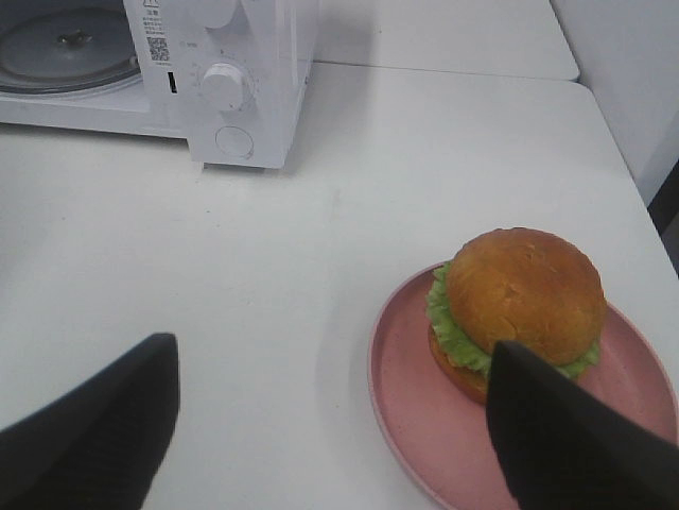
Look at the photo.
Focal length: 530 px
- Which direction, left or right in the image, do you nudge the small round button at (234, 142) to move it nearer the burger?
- right
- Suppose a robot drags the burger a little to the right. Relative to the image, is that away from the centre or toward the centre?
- away from the centre
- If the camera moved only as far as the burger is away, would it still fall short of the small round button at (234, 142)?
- yes
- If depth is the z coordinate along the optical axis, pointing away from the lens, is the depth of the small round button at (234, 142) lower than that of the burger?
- no
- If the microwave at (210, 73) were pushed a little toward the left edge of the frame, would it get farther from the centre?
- yes
